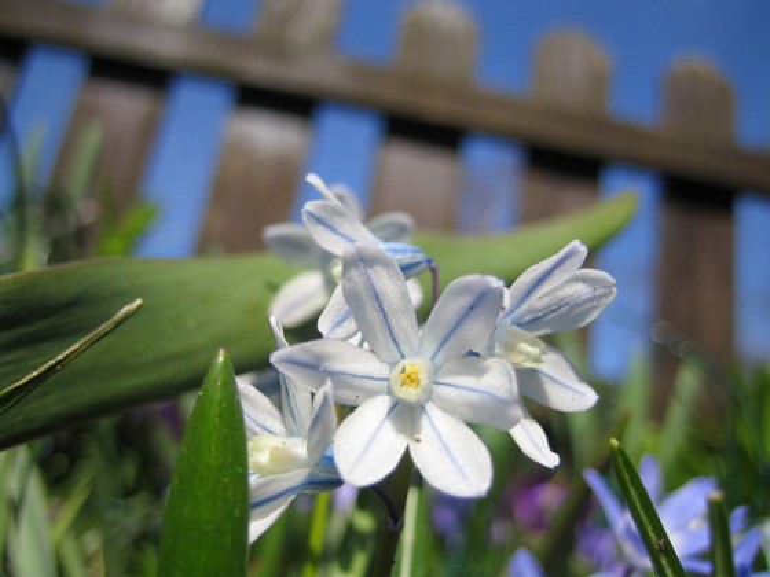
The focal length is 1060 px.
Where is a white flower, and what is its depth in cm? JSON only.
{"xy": [411, 377], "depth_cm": 15.2}
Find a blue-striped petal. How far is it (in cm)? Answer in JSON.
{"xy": [336, 368], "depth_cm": 14.6}
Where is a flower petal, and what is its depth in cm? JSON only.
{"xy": [380, 302], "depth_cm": 15.1}
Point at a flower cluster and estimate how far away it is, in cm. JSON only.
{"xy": [407, 360], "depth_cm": 15.3}
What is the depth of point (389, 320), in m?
0.152
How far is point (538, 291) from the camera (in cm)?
15.7
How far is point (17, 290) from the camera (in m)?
0.168
